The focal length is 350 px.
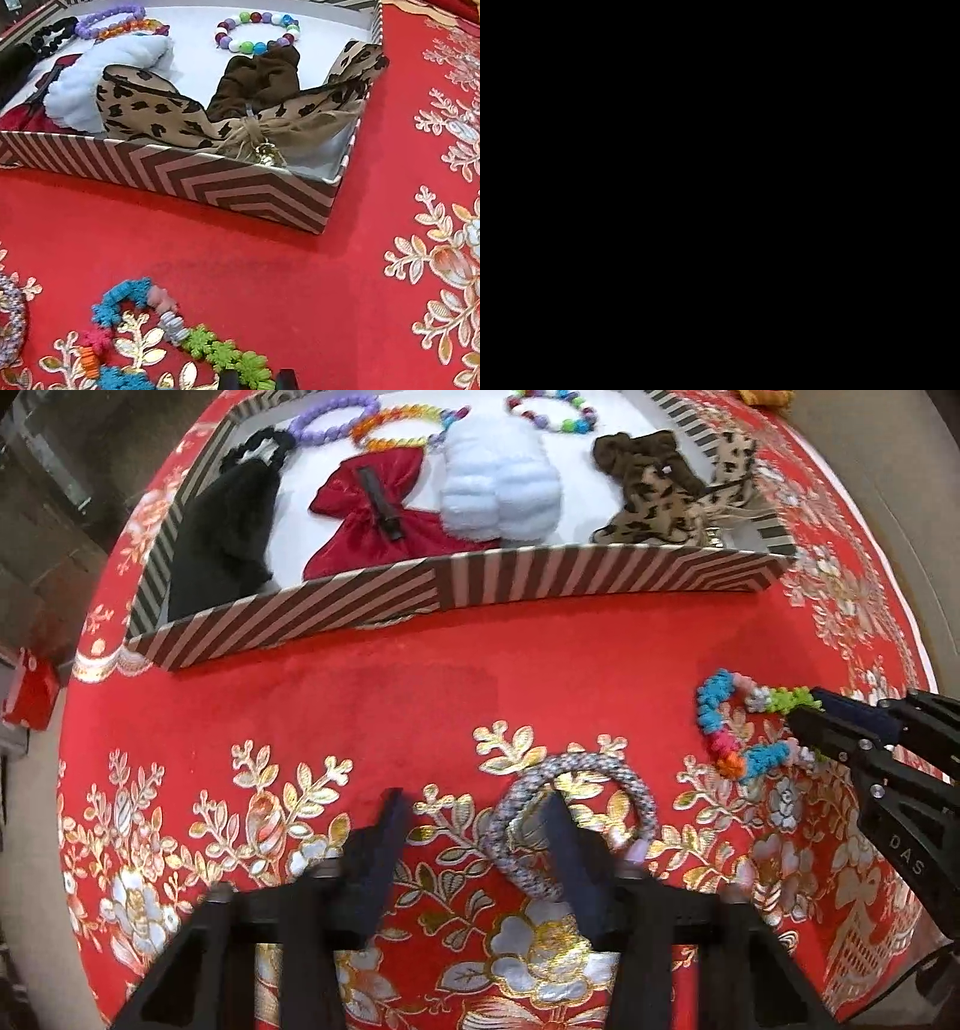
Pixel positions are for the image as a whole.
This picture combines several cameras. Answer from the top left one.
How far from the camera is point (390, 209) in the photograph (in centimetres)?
16.1

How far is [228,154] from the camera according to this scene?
16.1 cm

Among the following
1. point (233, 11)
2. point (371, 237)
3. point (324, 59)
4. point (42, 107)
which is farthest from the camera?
point (233, 11)

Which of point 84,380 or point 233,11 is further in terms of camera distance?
point 233,11

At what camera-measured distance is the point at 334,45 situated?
0.821ft

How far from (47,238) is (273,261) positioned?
0.115 metres

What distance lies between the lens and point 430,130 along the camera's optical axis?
7.77 inches

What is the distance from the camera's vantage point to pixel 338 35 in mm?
262

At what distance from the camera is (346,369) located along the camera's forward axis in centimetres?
11.7

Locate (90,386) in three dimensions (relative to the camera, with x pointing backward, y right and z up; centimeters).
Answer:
(-11.7, -6.2, -7.3)

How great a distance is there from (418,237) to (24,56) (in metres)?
0.320

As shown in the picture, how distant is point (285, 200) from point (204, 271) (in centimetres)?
4.5

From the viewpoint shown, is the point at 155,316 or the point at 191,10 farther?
the point at 191,10

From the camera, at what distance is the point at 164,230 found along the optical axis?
6.25 inches

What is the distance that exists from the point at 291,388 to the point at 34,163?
0.181 meters

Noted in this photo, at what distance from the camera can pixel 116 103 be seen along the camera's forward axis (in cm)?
14.3

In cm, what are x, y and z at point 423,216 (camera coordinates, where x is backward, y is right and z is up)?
(-15.8, 9.0, -0.6)
